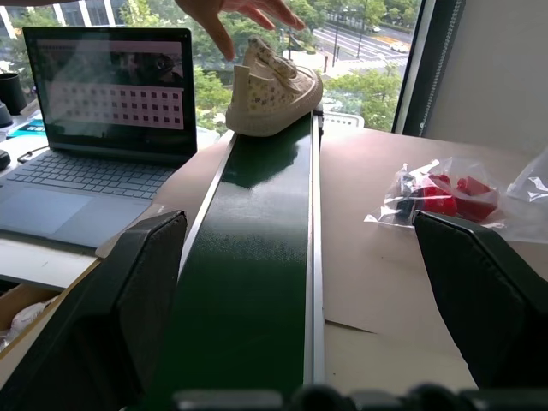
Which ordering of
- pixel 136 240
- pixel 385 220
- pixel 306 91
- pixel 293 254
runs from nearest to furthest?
pixel 136 240
pixel 293 254
pixel 385 220
pixel 306 91

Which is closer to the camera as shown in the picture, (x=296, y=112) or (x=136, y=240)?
(x=136, y=240)

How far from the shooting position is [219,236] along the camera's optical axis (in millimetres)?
233

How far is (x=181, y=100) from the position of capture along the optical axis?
54.2 cm

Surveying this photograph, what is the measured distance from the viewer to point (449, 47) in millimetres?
633

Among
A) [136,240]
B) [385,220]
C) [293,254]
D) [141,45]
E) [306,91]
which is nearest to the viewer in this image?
[136,240]

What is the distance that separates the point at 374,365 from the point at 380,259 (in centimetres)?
10.7

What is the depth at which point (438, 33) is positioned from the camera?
64.5cm

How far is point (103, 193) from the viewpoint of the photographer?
1.620ft

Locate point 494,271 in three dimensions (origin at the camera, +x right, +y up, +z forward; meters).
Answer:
(0.045, -0.013, 0.069)

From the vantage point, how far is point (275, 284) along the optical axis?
197mm

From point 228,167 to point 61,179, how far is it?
0.357m

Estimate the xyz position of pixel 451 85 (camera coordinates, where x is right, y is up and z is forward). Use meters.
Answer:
(0.337, 0.235, 0.641)

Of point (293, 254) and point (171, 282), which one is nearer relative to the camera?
point (171, 282)

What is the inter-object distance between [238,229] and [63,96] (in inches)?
20.76

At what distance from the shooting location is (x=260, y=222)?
24.7cm

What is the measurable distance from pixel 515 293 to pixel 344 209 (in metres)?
0.304

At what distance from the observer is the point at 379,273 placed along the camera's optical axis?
0.287 metres

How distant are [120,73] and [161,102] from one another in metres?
0.083

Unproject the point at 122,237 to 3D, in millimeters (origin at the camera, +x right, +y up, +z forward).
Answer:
(-35, -7, 77)

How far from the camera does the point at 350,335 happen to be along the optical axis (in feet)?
0.777

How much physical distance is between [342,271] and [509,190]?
0.723ft

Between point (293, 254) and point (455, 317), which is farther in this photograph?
point (293, 254)
